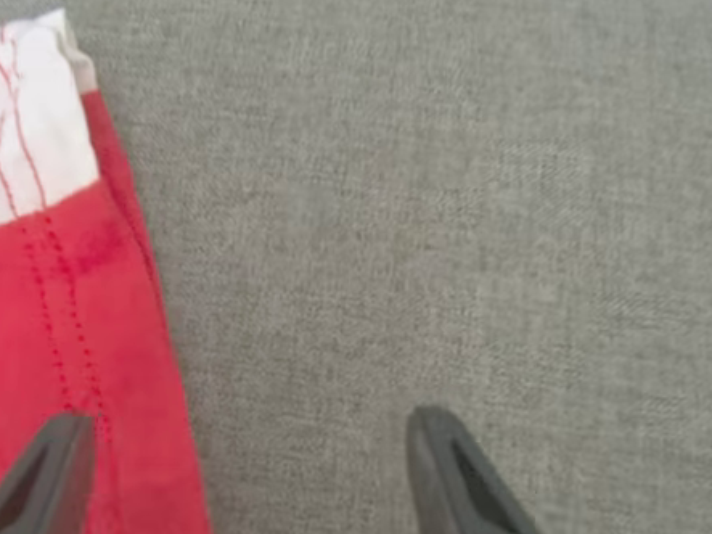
The spot at pixel (x=39, y=340) has a depth from the camera of 13.7 cm.
From where the picture was taken, the spot at pixel (x=227, y=234) is about 14.9 cm away.
Looking through the camera, the hem at (x=111, y=306) is about 14.2 cm away.
